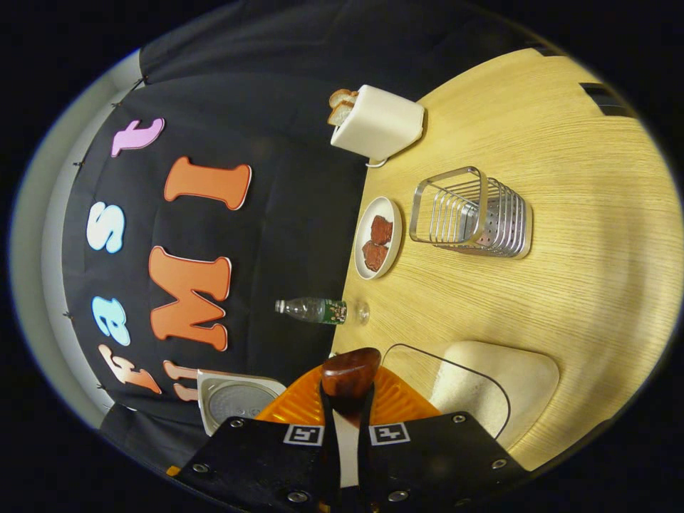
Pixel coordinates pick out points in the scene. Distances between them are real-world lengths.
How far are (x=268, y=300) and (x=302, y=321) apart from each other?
0.14 meters

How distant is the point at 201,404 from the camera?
32.5 cm

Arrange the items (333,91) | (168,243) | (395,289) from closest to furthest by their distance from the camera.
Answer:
(395,289) < (168,243) < (333,91)

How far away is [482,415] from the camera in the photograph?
0.479 feet

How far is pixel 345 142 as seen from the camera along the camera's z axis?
46.2cm

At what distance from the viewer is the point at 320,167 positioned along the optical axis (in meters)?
0.69

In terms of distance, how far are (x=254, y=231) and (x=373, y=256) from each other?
0.38m

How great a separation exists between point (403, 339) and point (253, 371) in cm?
62.9

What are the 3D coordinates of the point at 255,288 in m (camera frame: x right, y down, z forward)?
(-0.273, 0.115, 0.681)

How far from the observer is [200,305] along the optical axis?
626 millimetres

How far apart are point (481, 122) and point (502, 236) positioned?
0.762ft

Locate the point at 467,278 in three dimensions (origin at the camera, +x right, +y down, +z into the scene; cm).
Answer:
(16.5, 3.2, 27.1)

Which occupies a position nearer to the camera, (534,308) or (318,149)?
(534,308)

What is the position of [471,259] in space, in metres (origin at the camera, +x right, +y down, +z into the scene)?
(0.169, 0.004, 0.267)

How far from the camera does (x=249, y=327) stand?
687 mm

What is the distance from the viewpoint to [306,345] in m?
0.76

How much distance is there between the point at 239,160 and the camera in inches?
24.05

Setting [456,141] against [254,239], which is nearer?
[456,141]

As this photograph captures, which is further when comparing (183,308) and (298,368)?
(298,368)

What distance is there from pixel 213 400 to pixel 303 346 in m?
0.43

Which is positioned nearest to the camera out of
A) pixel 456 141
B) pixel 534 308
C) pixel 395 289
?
pixel 534 308

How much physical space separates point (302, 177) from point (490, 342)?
683mm

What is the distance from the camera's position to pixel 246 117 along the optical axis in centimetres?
58.6
